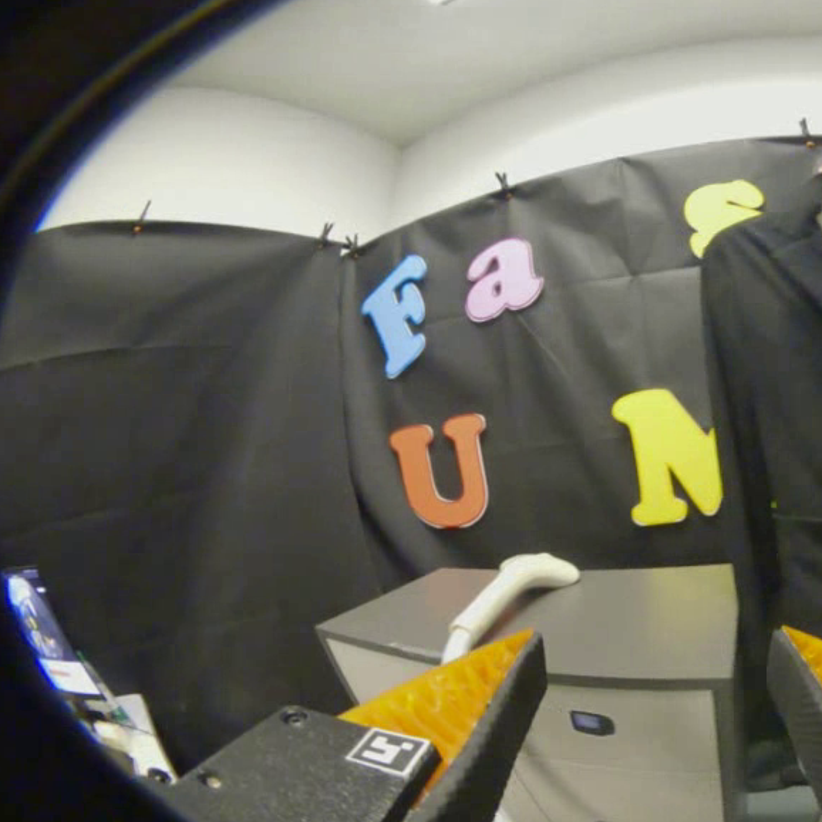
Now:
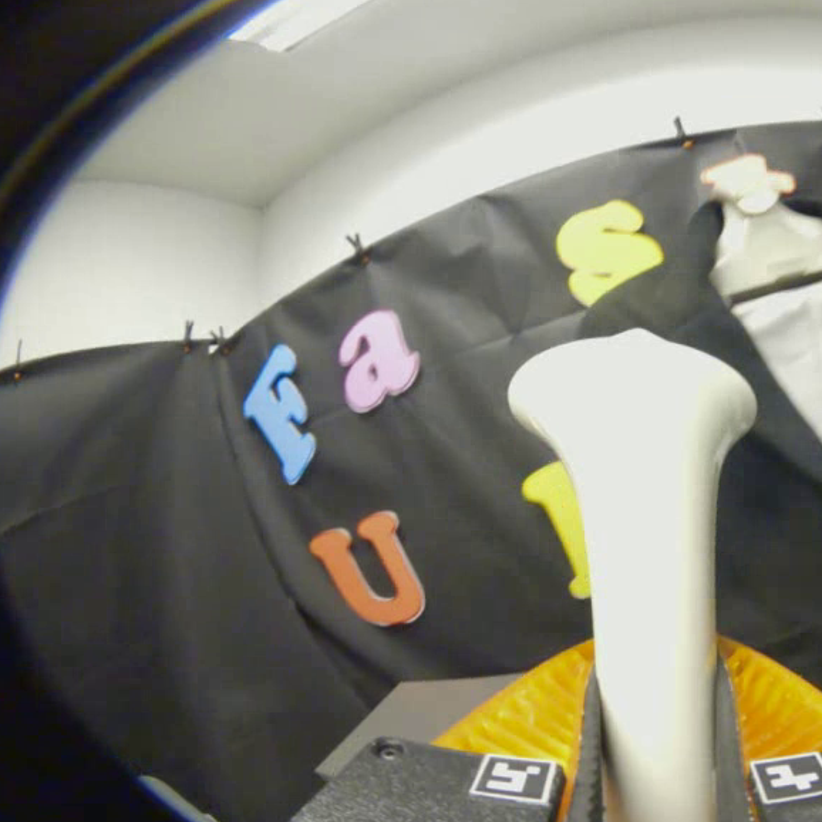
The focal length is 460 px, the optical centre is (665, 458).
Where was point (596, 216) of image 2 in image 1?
[722, 190]
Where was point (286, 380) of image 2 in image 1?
[411, 285]
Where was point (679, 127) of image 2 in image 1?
[803, 127]
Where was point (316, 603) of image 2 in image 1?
[377, 495]
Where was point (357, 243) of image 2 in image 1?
[503, 181]
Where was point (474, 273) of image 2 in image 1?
[606, 220]
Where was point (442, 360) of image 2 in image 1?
[564, 287]
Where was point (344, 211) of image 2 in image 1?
[484, 159]
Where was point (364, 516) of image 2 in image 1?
[453, 416]
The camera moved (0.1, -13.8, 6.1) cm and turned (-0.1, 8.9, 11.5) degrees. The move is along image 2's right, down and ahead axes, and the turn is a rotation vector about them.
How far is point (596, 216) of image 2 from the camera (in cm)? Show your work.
Match in image 1: (722, 190)
Lens distortion: too large to triangulate
Depth by eye ~ 79.8 cm
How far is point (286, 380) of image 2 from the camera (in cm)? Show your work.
Match in image 1: (411, 285)
Lens distortion: too large to triangulate
Depth by eye ~ 77.0 cm
